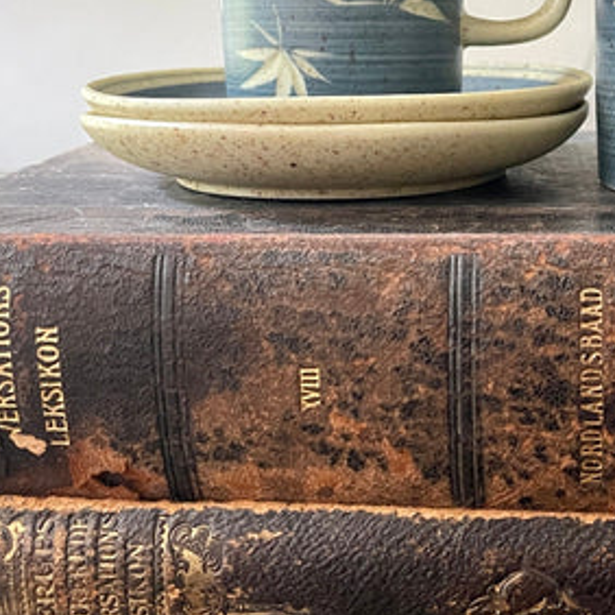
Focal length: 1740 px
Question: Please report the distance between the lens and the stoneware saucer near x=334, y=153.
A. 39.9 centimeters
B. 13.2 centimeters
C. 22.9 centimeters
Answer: A.

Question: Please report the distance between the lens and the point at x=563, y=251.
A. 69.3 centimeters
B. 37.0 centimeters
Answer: B.

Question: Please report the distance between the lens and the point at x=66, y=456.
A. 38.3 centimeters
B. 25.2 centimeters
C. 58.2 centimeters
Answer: A.

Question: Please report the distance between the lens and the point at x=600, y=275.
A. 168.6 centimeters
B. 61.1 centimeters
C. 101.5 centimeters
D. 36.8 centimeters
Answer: D.

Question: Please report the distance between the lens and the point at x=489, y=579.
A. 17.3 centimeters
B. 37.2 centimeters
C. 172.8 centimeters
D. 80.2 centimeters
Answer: B.

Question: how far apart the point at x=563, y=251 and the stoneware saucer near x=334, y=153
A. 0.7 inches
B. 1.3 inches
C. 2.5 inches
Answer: C.

